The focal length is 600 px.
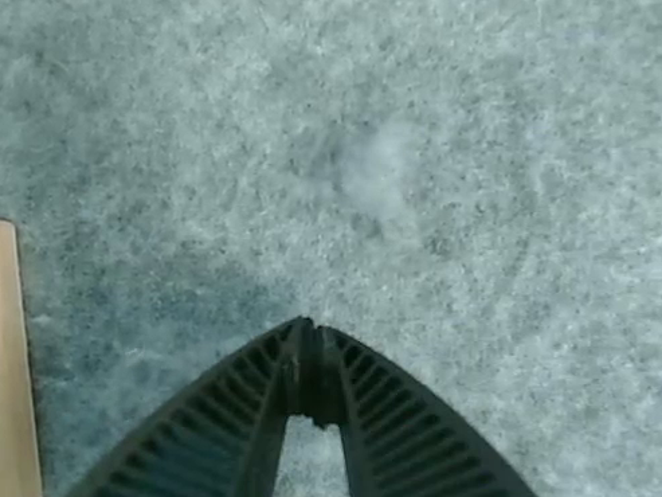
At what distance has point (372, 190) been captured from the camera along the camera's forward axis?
15.9 cm

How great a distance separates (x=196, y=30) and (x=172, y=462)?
0.403 ft

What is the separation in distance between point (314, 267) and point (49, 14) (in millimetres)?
109

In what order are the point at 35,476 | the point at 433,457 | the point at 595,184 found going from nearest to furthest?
the point at 433,457
the point at 595,184
the point at 35,476

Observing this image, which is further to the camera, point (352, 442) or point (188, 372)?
point (188, 372)

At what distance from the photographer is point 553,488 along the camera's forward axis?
149 mm

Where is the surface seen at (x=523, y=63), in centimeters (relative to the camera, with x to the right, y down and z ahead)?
(4.9, -4.7, 15.2)

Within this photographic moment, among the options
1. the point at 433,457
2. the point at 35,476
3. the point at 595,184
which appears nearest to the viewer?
the point at 433,457

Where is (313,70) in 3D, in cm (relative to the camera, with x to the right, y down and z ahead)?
(-0.5, -4.8, 16.3)

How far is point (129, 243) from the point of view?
0.562 feet

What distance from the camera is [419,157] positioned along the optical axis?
0.157 meters

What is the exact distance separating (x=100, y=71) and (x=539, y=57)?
122 mm

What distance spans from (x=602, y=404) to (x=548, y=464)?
0.020 metres

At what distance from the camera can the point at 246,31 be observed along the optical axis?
0.167m

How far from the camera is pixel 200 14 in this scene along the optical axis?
16.9cm

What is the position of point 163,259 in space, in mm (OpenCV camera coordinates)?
(-46, 3, 169)

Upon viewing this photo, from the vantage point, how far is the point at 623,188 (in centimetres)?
14.7

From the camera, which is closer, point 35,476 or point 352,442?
point 352,442

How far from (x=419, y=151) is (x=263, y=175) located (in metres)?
0.043

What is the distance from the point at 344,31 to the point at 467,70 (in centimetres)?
3.5

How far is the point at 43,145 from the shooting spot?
178 mm

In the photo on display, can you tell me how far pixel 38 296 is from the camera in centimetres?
17.6
